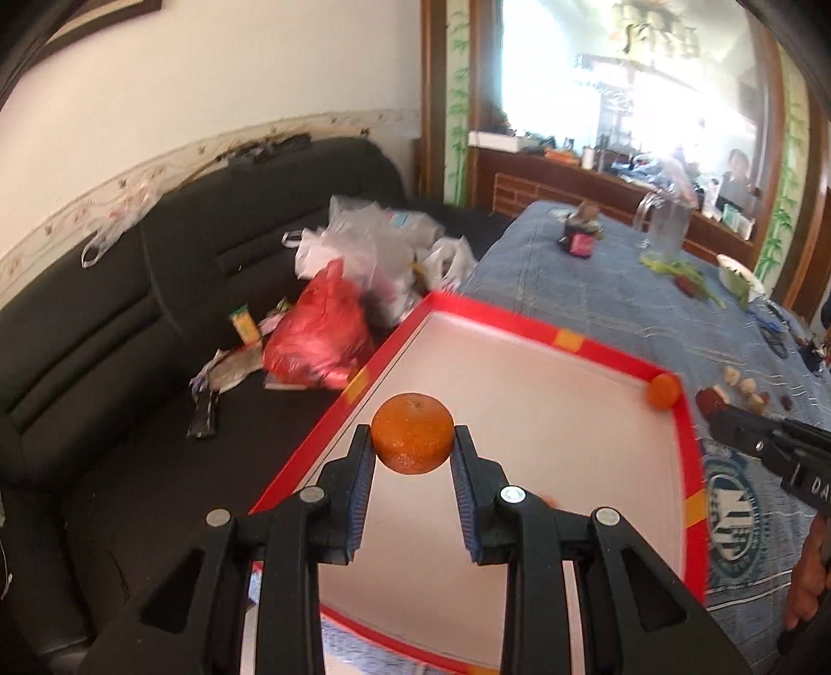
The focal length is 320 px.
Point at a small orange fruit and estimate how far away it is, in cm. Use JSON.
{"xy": [411, 430], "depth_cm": 10.5}
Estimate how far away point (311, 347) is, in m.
0.59
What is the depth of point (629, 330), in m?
0.32
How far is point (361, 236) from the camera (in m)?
0.67
